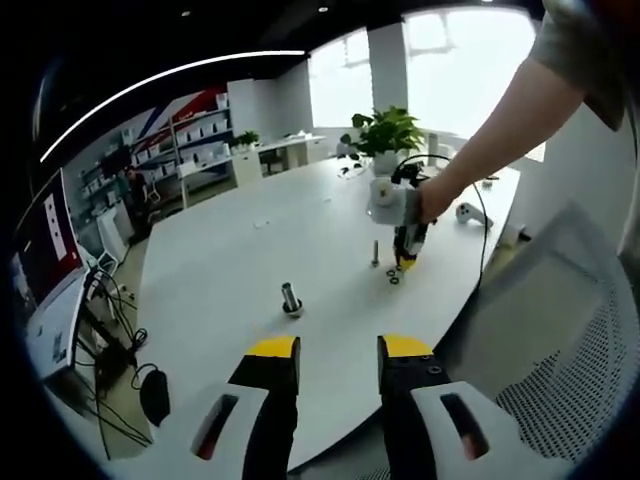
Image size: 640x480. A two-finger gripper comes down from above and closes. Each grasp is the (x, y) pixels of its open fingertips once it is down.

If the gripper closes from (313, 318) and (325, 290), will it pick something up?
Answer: No

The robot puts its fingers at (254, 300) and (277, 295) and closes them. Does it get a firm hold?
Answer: No

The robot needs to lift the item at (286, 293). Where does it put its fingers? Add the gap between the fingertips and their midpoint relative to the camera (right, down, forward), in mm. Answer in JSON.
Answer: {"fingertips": [[278, 301], [302, 296]], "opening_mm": 43, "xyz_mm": [-75, 92, 338]}

